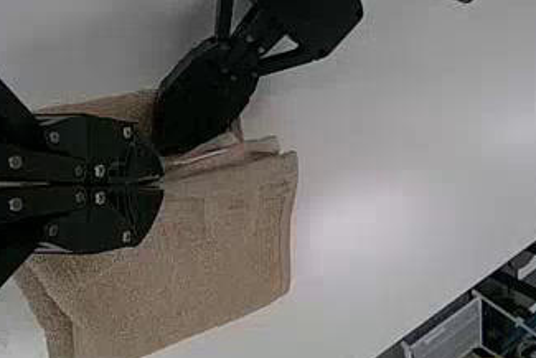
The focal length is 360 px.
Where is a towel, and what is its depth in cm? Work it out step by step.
Pixel: (122, 302)
Edges: (31, 309), (292, 201)
Size in the image = sqrt((292 - 31)^2 + (309 - 201)^2) = 282 px
Real size: about 21.6 cm
Distance from the camera = focal length * real size / size in the image = 360 * 21.6 / 282 = 27.6 cm
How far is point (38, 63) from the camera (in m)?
0.241
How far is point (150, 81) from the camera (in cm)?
27.5
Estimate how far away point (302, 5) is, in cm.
22.4
